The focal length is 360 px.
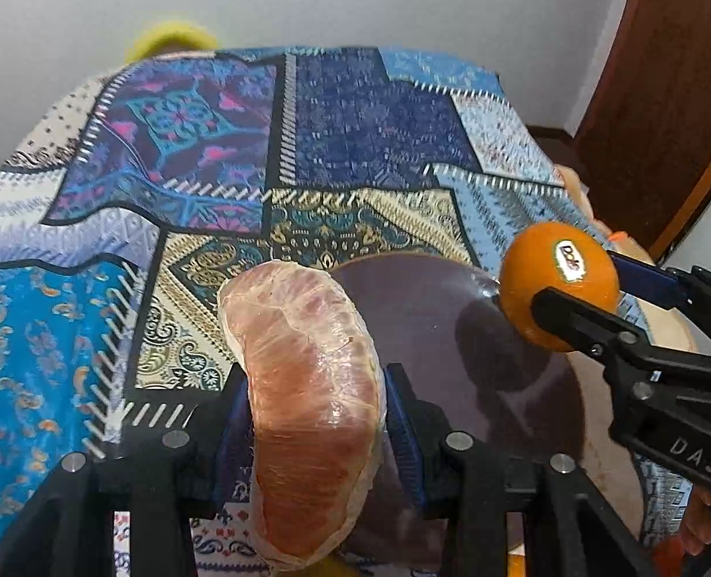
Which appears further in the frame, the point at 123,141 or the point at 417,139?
the point at 417,139

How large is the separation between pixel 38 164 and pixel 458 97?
0.48 meters

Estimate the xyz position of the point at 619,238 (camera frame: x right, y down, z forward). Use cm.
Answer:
(29.8, -5.3, 31.7)

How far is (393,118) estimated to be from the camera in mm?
348

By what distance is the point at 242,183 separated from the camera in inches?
10.88

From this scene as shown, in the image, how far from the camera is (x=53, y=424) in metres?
0.13

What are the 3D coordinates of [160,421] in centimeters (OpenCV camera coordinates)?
(-9.9, 7.0, 15.5)

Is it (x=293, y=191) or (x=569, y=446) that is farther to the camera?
(x=293, y=191)

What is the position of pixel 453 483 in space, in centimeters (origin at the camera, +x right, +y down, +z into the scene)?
(2.3, 4.3, 6.9)

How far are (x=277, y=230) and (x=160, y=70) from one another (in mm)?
275

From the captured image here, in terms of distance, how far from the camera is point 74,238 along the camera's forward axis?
0.20m

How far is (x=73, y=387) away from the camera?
0.453 feet

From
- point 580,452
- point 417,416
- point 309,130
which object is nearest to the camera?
point 417,416

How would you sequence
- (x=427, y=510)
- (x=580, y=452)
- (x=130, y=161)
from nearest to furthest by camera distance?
(x=427, y=510) → (x=580, y=452) → (x=130, y=161)

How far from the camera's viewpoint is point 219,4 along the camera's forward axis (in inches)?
29.95

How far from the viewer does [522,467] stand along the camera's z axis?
70 millimetres

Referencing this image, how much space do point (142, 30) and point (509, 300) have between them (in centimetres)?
118.5

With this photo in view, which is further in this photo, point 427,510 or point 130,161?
point 130,161

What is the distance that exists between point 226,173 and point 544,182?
1.123ft

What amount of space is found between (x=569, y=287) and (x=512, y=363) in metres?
0.09

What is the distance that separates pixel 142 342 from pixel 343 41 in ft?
4.01

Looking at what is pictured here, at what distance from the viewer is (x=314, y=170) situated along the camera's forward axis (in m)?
0.30

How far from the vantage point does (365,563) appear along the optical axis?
135 millimetres
